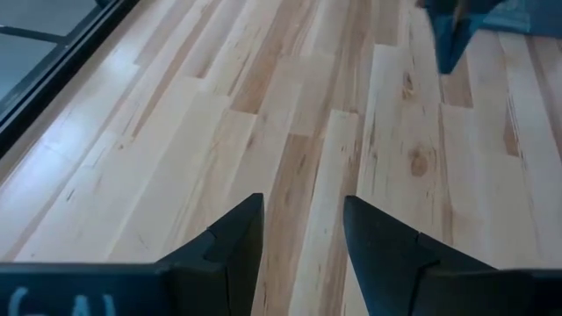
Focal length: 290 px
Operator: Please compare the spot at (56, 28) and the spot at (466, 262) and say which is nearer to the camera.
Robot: the spot at (466, 262)
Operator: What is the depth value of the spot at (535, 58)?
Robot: 0.409 meters
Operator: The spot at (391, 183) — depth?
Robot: 0.309 meters
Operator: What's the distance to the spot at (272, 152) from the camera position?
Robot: 0.332 meters
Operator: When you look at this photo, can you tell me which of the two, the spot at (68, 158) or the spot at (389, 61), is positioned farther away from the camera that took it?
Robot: the spot at (389, 61)
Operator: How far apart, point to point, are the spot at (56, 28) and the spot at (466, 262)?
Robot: 2.599 meters
